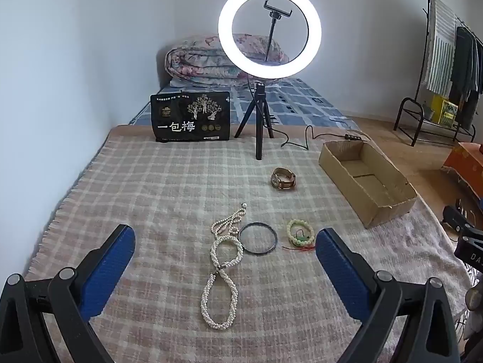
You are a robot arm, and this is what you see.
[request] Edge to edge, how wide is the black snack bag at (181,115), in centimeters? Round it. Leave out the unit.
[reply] 14
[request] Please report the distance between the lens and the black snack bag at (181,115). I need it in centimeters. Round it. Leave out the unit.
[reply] 62
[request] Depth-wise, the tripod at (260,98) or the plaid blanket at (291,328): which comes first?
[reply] plaid blanket
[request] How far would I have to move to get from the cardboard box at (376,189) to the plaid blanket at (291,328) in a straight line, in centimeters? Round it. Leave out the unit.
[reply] 42
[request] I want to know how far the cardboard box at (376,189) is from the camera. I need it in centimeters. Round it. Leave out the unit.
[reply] 46
